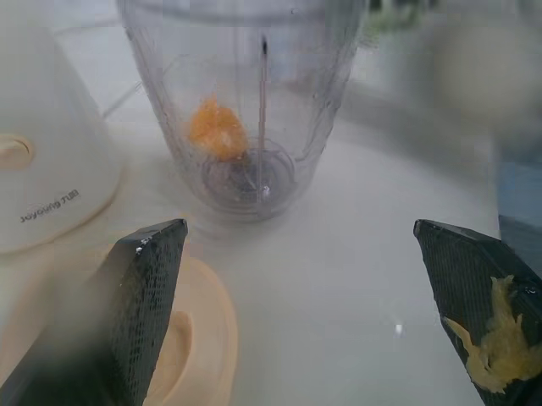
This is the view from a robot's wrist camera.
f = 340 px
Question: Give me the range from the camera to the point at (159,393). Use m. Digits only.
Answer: 0.160

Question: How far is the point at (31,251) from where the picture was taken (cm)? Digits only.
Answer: 23.7

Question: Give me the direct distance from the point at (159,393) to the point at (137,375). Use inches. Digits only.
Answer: 4.6

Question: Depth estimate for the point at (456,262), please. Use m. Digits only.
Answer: 0.079

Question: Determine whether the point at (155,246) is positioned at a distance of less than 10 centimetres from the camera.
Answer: yes

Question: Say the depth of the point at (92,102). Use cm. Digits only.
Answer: 23.9

